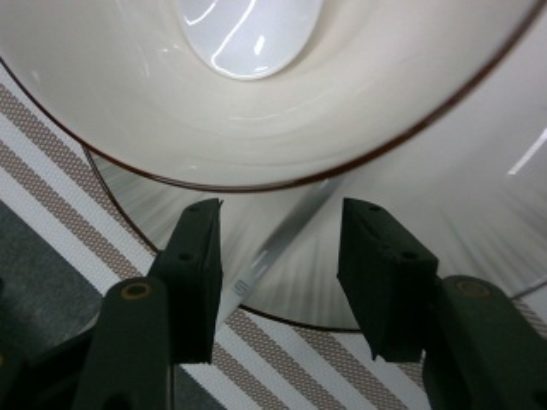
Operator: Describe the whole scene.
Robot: A cream bowl with a brown rim holds a white spoon and sits above a brown-rimmed plate on a white and brown striped mat. A thin silvery utensil lies across the plate between two dark gripper fingers. A dark grey surface is visible at the lower left.
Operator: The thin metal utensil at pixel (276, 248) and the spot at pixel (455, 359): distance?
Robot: About 0.087 m, straight-line.
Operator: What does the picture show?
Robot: A dark two-fingered gripper is positioned around a thin, shiny utensil on a plate, beside a cream bowl with a white spoon in it.
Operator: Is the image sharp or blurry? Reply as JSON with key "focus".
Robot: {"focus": "somewhat blurry"}
